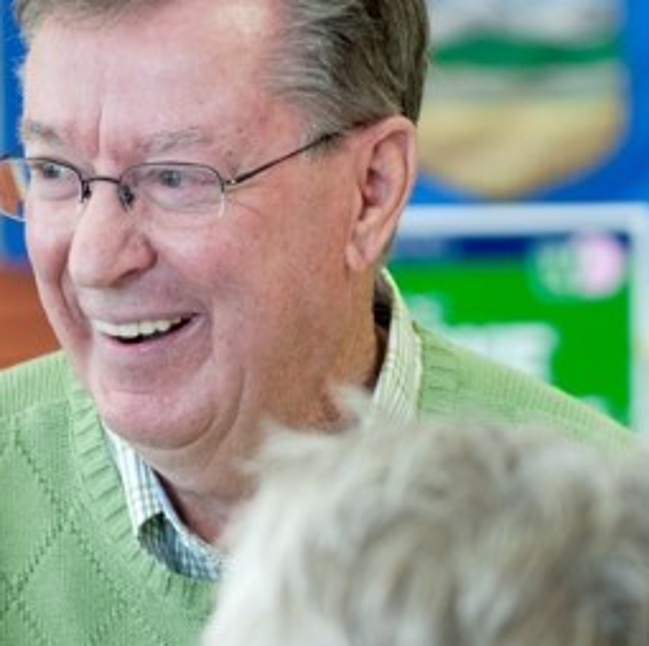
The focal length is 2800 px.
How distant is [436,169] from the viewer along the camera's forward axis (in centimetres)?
608

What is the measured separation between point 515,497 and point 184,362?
673mm

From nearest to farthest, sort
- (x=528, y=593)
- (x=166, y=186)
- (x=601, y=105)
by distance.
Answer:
(x=528, y=593), (x=166, y=186), (x=601, y=105)

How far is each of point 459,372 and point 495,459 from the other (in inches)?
31.2

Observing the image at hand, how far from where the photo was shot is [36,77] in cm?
181

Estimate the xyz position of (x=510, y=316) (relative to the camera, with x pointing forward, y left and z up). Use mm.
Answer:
(4999, -330, 11)

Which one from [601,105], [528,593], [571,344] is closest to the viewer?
[528,593]

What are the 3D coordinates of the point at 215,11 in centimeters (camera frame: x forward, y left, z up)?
(180, 7, 20)

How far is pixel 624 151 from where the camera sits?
6.12 meters

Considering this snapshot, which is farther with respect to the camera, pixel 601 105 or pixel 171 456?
pixel 601 105

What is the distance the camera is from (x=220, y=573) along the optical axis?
1849 mm

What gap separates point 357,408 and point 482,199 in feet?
15.3

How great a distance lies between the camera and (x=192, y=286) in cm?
181

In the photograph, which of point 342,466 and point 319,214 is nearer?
point 342,466

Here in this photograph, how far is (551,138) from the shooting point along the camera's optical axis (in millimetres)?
6128

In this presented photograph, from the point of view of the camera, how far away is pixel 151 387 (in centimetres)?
179

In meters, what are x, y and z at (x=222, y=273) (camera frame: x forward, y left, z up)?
(1.82, 0.07, 0.03)

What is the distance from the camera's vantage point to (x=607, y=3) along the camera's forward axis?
6.17m

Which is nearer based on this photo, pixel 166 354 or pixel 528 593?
pixel 528 593

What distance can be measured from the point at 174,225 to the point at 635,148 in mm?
4397

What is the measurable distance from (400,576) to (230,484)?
2.39 ft

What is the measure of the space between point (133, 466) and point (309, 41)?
304mm

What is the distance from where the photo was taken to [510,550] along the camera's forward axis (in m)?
1.13
